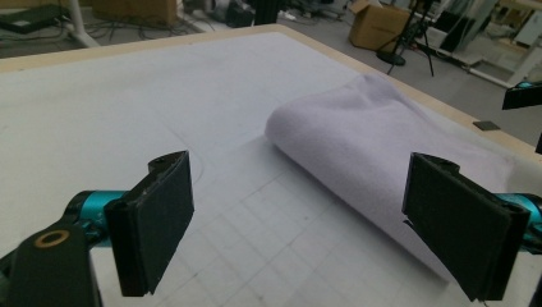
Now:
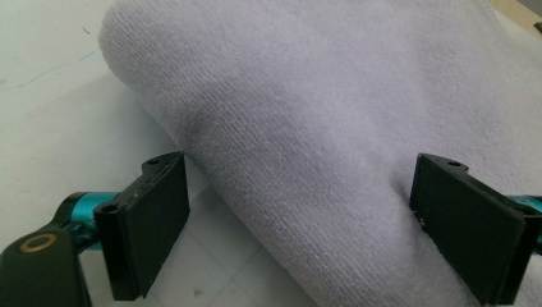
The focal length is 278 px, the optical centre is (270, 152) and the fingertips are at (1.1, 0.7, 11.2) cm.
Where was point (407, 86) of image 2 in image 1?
[389, 135]
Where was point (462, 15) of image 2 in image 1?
[410, 115]
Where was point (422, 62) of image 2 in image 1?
[395, 129]
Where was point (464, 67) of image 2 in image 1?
[413, 132]
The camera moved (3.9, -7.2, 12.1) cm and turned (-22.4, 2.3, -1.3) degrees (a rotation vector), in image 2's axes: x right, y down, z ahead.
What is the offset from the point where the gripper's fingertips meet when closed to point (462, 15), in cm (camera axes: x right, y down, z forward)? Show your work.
Match in image 1: (410, 115)
Lens distortion: small
With the camera's turn undone = (410, 115) rotated by (22.4, -2.3, 1.3) degrees = (417, -2)
Parallax in x = 417 − 462 = -45 px
Pixels from centre = 417 − 270 = 147 px
Depth = (focal length × move right − pixels from centre × move ahead) ÷ parallax = (278 × 3.9 − 147 × 12.1) ÷ (-45) = (1084.2 − 1778.7) ÷ (-45) = -694.5 ÷ (-45) = 15.4 cm
Right of the camera ≈ 10.8 cm
Down from the camera ≈ -7.7 cm
Offset = (right, down, depth) − fingertips = (10.8, -7.7, 15.4) − (1.1, 0.7, 11.2) = (9.7, -8.4, 4.2) cm
Between the fingers? no
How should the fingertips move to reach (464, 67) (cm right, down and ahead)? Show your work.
Match in image 1: (413, 132)
Lens distortion: small
With the camera's turn undone = (413, 132) rotated by (22.4, -2.3, 1.3) degrees = (416, 19)
Parallax in x = 416 − 464 = -48 px
Pixels from centre = 416 − 270 = 146 px
Depth = (focal length × move right − pixels from centre × move ahead) ÷ parallax = (278 × 3.9 − 146 × 12.1) ÷ (-48) = (1084.2 − 1766.6) ÷ (-48) = -682.4 ÷ (-48) = 14.2 cm
Right of the camera ≈ 10.1 cm
Down from the camera ≈ -4.4 cm
Offset = (right, down, depth) − fingertips = (10.1, -4.4, 14.2) − (1.1, 0.7, 11.2) = (9.0, -5.1, 3.0) cm
Between the fingers? no
